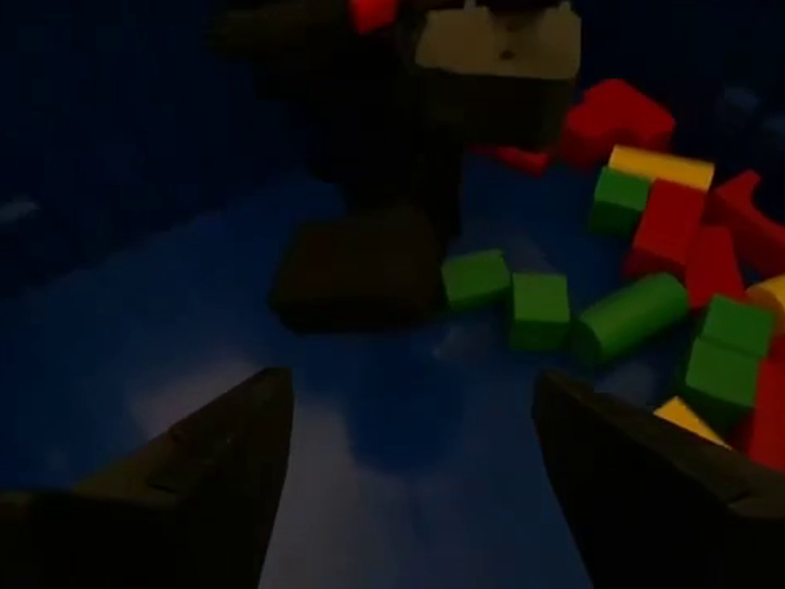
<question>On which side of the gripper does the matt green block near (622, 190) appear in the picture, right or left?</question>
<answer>Right</answer>
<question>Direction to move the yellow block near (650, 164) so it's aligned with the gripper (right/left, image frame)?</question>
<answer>Left</answer>
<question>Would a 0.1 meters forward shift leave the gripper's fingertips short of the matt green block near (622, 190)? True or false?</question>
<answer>True</answer>
